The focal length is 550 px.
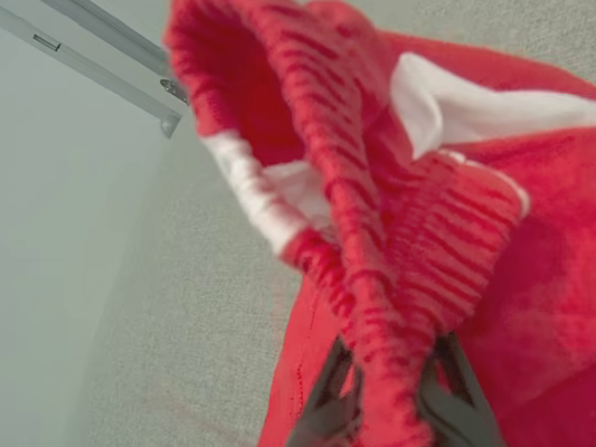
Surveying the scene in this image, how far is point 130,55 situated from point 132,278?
638 millimetres

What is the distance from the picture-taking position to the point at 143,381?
39.4 cm

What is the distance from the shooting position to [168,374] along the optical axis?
0.37 metres

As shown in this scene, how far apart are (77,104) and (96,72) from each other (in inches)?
2.70

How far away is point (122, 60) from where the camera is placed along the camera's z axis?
3.305 ft

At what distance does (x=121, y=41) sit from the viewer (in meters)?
1.02

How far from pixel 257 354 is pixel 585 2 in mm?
236

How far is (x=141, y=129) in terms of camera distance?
1.01 m

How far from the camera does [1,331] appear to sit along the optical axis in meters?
0.82

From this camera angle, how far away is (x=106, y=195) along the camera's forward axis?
3.120ft

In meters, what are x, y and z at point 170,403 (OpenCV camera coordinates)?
(-0.080, 0.115, 0.353)

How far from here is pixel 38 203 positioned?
87.9cm

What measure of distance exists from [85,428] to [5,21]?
2.247 ft

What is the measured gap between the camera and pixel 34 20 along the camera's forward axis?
3.018 feet

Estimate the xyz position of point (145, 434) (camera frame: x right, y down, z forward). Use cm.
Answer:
(-9.8, 13.7, 36.2)

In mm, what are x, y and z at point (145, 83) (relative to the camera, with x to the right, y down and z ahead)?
(-258, -240, 1029)

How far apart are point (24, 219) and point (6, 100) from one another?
0.573 feet
